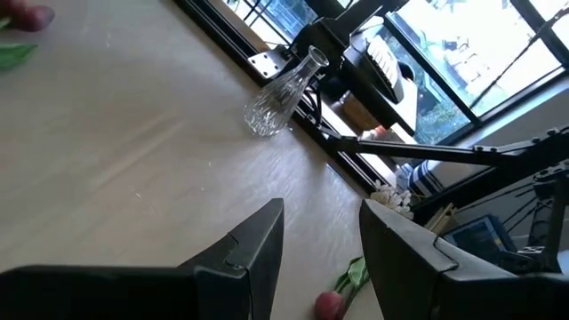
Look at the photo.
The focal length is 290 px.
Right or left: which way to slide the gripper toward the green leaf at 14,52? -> left
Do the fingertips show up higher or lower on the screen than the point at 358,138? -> lower
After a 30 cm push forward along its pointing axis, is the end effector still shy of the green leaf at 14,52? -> no
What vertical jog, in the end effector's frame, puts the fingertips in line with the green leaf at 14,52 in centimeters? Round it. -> 6 cm up
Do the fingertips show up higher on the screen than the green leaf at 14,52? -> no
